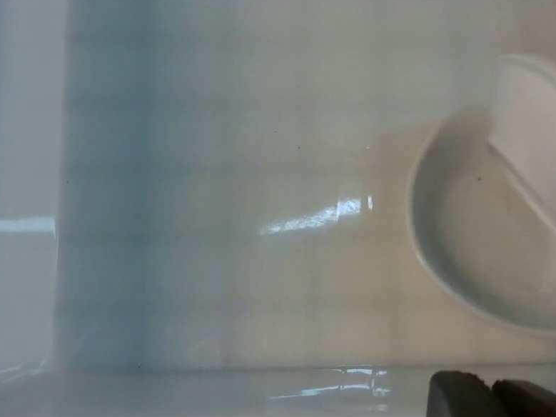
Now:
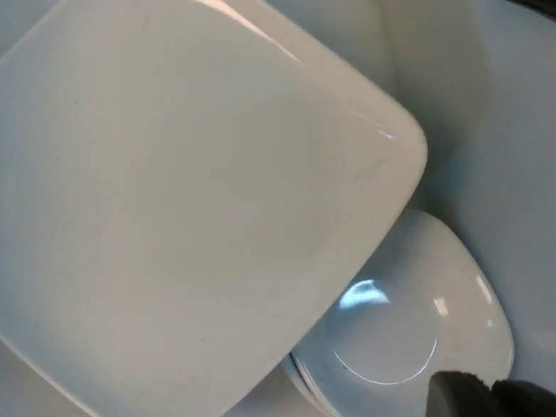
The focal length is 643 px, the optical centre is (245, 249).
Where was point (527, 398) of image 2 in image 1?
on the gripper
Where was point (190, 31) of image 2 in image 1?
out of view
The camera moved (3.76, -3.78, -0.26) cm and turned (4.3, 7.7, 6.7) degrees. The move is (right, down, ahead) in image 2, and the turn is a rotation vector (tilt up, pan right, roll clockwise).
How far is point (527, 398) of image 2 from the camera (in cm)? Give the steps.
In image 1: it moves with the camera, so can't triangulate
Estimated depth ~ 10.3 cm
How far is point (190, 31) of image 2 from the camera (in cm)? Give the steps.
In image 1: out of view, so can't triangulate
Estimated depth ~ 43.5 cm
